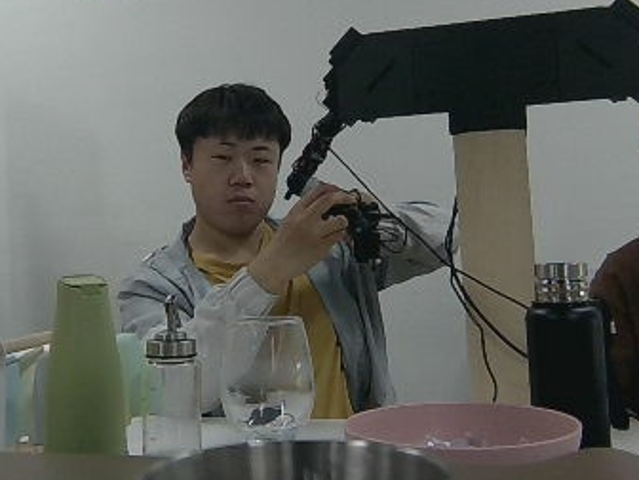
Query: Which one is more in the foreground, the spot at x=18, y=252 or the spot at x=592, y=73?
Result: The nearer one is the spot at x=592, y=73.
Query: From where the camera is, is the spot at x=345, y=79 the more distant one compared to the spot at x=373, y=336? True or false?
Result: false
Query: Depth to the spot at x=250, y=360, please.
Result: About 0.71 metres from the camera.
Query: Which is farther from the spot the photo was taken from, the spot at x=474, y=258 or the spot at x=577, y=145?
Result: That's the spot at x=577, y=145.
